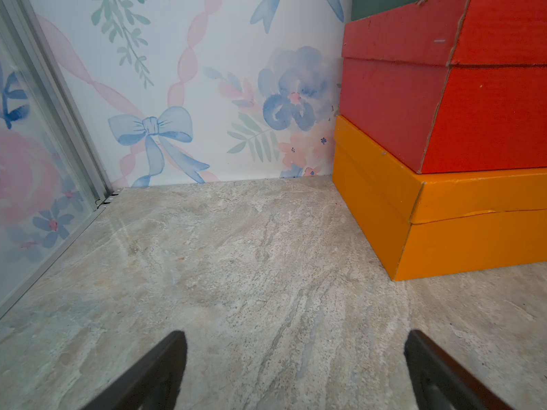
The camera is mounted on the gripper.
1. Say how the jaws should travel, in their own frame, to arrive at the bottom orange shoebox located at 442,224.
right 137 mm, down 23 mm, forward 126 mm
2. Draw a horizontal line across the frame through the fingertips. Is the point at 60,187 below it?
no
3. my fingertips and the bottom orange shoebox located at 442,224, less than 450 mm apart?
yes
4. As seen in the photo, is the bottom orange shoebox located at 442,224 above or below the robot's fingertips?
above
